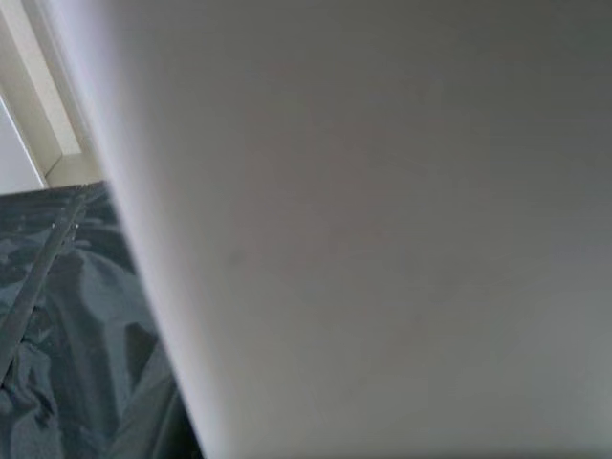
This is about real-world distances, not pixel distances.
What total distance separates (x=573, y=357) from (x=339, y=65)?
0.174 feet

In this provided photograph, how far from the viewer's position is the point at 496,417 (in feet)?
0.21

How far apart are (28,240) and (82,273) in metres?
0.13

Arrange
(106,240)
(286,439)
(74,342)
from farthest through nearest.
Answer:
(106,240), (74,342), (286,439)

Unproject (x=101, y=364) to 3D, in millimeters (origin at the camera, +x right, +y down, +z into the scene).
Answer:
(-145, 98, 270)

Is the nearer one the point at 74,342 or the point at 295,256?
the point at 295,256

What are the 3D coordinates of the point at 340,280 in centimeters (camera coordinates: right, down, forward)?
(0.5, 0.8, 5.4)

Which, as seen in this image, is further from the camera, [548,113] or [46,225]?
[46,225]

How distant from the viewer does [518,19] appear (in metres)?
0.04

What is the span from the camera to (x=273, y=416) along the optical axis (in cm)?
6.1

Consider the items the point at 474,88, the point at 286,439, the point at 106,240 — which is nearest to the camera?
the point at 474,88

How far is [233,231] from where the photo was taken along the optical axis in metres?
0.05

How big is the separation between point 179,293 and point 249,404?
0.02 metres

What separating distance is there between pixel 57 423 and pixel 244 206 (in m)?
0.27

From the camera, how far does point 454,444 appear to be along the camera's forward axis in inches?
2.54

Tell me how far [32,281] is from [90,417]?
0.19 m

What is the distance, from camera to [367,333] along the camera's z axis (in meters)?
0.06

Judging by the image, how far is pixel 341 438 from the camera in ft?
0.21

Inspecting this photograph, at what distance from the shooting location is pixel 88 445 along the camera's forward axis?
8.69 inches

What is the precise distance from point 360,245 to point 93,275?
376 millimetres

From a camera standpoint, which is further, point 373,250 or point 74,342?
point 74,342

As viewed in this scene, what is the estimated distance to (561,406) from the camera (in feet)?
0.19

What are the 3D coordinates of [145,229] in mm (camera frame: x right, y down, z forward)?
(-21, 0, 50)
